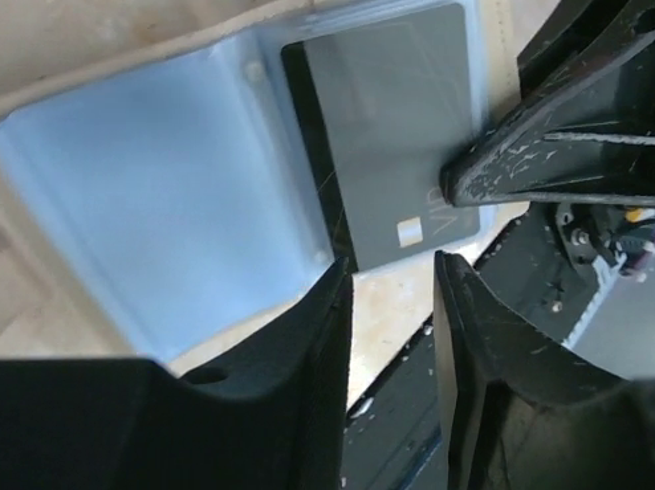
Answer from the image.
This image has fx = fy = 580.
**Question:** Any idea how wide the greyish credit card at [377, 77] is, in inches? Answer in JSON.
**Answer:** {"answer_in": 2.1}

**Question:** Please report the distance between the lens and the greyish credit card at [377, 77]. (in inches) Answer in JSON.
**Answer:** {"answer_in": 6.5}

